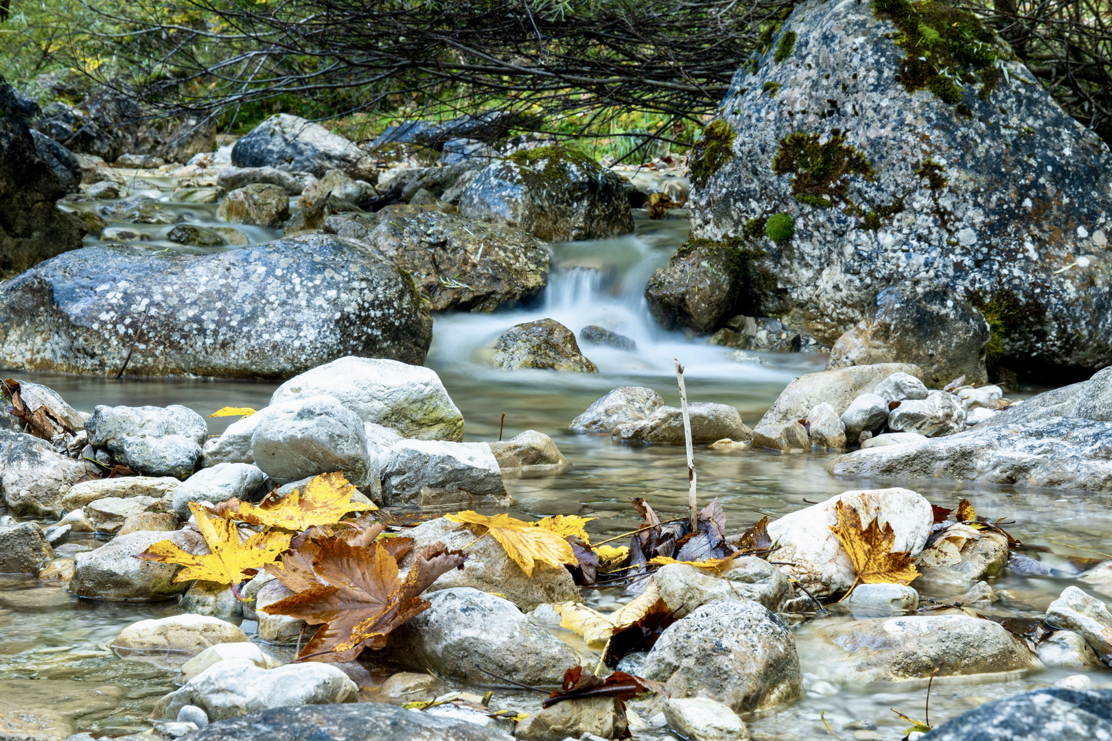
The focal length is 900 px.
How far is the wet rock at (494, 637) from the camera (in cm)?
175.1
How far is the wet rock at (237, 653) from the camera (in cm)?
165.3
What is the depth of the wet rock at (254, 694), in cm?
146.1
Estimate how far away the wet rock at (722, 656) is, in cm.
170.1
